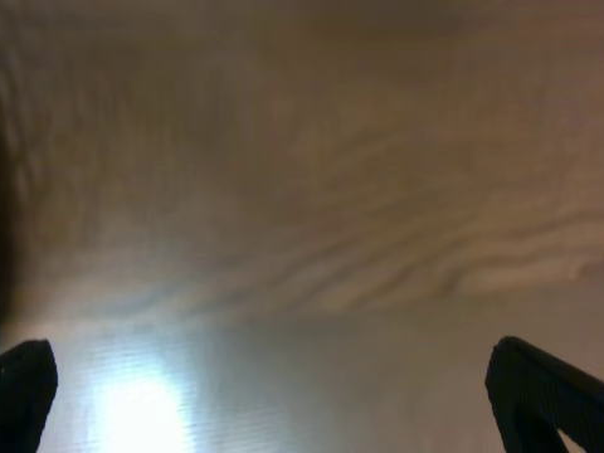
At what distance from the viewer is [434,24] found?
0.296m

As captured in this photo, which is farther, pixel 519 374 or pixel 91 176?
pixel 91 176

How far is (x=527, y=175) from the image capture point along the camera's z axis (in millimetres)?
315

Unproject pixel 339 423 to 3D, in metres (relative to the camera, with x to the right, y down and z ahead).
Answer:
(0.028, 0.149, 0.312)

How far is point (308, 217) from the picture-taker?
29.5 centimetres

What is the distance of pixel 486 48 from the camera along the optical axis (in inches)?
11.91

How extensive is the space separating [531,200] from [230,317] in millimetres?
240

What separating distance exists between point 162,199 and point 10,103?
0.121m

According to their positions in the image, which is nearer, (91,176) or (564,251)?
(91,176)

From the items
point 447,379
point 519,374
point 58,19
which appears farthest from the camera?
point 447,379

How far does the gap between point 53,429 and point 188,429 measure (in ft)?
0.319

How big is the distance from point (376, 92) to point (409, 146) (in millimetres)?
45

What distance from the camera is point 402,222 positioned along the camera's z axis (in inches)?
12.00

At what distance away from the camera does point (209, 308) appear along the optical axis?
29.1 centimetres

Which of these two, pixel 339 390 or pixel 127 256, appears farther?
pixel 339 390

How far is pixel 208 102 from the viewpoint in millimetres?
279

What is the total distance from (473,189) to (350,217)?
94 millimetres

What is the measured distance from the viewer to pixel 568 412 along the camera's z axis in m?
0.073

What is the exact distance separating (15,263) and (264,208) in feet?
0.586

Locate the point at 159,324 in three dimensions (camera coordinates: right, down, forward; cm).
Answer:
(-10.3, 7.0, 28.7)

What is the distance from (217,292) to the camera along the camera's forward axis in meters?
0.291

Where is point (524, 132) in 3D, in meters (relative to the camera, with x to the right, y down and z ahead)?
(0.163, -0.069, 0.312)

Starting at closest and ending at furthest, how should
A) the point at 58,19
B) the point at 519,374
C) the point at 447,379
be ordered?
1. the point at 519,374
2. the point at 58,19
3. the point at 447,379
